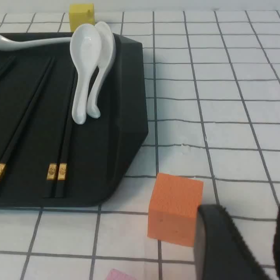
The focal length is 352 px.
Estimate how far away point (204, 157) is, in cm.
31.0
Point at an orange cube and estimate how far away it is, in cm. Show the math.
Position in the image: (174, 209)
Opposite edges: (168, 242), (180, 176)
Size in pixels = sqrt((180 - 168)**2 + (242 - 176)**2) = 67 px
Physical size ~ 4.7 cm
Depth = focal length * physical size / size in pixels = 352 * 4.7 / 67 = 24.7 cm
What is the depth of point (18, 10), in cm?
56.3
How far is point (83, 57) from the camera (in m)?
0.42
